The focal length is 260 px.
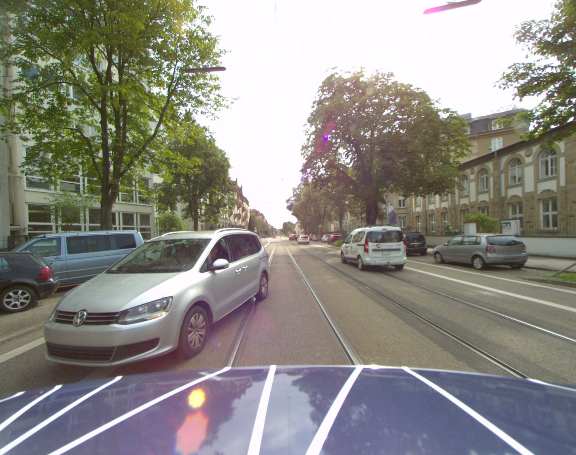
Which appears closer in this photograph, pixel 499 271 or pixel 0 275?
pixel 0 275

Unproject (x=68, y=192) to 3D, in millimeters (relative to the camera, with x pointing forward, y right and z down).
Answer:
(15125, -13616, -2139)

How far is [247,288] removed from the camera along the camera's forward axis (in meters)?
4.81

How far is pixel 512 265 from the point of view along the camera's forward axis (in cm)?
1010

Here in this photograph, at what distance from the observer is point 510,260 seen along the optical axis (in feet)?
32.7

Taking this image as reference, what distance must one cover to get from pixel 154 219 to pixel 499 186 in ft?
106

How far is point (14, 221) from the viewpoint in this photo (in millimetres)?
15787

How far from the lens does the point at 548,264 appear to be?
11.6 meters

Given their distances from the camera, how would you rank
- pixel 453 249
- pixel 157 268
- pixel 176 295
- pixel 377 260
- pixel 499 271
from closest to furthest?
pixel 176 295, pixel 157 268, pixel 377 260, pixel 499 271, pixel 453 249

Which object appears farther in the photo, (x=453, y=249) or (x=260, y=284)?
(x=453, y=249)

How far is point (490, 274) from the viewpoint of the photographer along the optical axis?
10.2 meters

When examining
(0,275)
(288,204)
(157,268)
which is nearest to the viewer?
(157,268)

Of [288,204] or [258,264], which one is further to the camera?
[288,204]

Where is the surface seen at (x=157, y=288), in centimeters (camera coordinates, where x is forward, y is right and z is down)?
(322, -171, 80)

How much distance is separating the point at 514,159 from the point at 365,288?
73.2 ft

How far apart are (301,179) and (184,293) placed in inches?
1005

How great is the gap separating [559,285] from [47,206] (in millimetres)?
26352

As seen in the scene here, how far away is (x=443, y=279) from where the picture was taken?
30.3 feet

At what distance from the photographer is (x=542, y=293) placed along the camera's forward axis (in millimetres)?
7158

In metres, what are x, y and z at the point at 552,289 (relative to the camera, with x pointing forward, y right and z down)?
(7.73, 7.48, 1.78)

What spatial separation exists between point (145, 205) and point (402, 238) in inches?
986

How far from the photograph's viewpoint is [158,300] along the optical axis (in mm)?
2918

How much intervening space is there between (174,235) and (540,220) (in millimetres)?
32850
